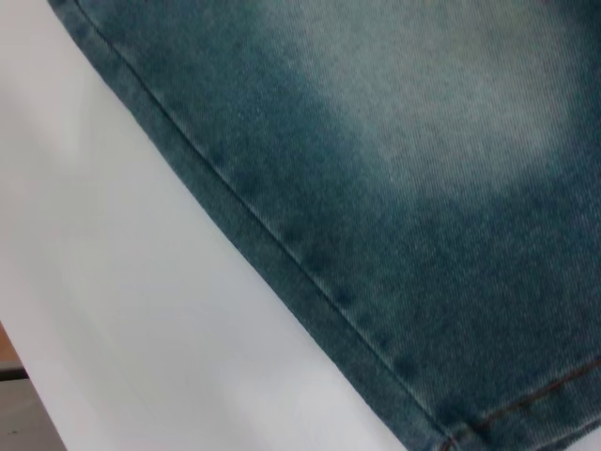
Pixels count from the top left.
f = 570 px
how far the surface at [53, 310] from the surface at [315, 90]
[a] 1645 mm
[b] 768 mm
[c] 359 mm
[d] 167 mm
[d]
If I'm looking through this camera, how far away is the surface at [53, 310]?
[a] 399 mm
[b] 283 mm
[c] 200 mm
[b]
I'd like the distance from the camera to the surface at [315, 90].
[a] 94 mm
[b] 151 mm
[c] 243 mm
[c]
How far does the surface at [390, 146] sit from the surface at [61, 216]?
[a] 252 mm
[b] 170 mm
[c] 557 mm
[d] 375 mm
[b]
Camera distance of the surface at [344, 426]?
[a] 338 mm
[b] 220 mm
[c] 796 mm
[d] 519 mm
[b]
Tell me: the surface at [476, 386] or the surface at [253, 104], which is nearer the camera?
[a] the surface at [253, 104]
[b] the surface at [476, 386]
[b]
